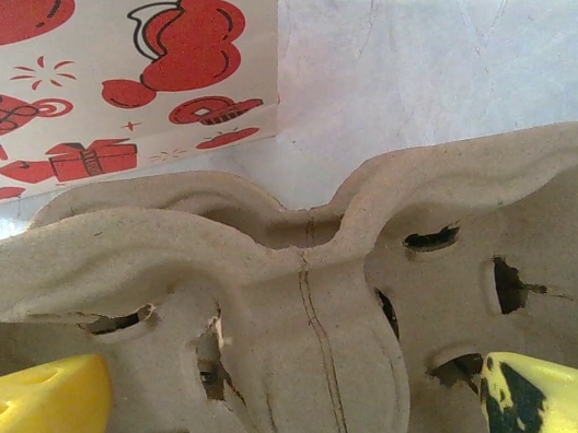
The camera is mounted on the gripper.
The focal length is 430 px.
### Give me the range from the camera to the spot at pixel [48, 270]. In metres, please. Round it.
About 0.09 metres.

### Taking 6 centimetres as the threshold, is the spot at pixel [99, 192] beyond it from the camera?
yes

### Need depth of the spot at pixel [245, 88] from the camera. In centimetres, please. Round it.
Its depth is about 21 centimetres.

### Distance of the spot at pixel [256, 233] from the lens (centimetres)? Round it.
Roughly 15 centimetres from the viewpoint.

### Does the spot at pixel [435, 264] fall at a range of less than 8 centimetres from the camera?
no

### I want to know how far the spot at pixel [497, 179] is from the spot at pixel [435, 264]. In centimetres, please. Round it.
approx 5 centimetres

